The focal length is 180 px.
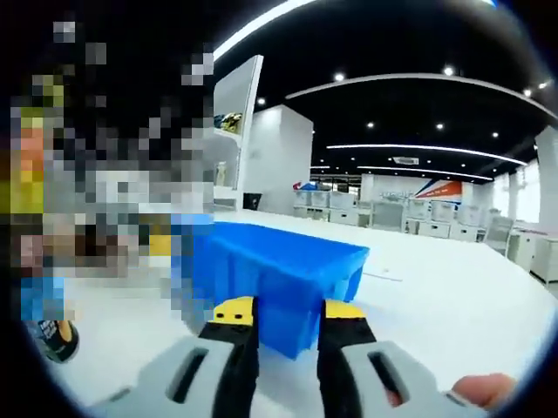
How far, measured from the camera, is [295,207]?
2.973 m

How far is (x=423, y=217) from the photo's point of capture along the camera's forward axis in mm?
1707

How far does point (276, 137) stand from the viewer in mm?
2837

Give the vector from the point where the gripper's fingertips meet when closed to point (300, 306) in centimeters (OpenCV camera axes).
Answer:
(-0.5, -0.2, -3.7)

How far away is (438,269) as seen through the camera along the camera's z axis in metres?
0.306

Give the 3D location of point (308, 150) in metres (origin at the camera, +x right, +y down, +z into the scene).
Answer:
(0.383, -1.187, 3.538)

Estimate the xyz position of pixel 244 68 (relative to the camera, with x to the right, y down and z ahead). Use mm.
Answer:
(-398, -1265, 1252)

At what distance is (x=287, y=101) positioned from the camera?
3.119 meters

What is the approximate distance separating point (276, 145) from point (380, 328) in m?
2.932

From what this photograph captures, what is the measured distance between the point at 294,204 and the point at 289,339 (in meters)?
2.914

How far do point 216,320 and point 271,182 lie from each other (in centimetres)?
282.1

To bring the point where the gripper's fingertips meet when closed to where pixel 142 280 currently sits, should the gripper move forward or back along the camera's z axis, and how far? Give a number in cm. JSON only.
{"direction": "forward", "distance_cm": 6.5}

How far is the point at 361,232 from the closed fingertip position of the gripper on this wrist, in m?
0.722

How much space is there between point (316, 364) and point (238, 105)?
155.9 cm

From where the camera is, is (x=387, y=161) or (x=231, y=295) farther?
(x=387, y=161)

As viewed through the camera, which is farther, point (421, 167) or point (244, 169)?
point (421, 167)

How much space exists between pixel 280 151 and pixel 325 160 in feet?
10.140

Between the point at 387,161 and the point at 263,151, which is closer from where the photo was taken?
the point at 263,151

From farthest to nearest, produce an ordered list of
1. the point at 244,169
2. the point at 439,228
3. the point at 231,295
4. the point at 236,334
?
the point at 439,228 → the point at 244,169 → the point at 231,295 → the point at 236,334

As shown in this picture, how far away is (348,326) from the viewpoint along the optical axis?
0.226 feet

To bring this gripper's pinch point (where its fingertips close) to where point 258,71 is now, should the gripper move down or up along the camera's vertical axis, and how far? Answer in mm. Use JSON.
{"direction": "up", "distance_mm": 1203}

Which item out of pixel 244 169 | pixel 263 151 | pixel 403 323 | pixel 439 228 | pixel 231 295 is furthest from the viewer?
pixel 263 151

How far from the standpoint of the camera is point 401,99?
2485 mm

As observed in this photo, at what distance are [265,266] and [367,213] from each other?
2.336 metres

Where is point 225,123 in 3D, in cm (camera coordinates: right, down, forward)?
(-45.2, -61.4, 114.9)

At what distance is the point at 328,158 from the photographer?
18.192ft

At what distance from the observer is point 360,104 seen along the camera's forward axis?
3.062 metres
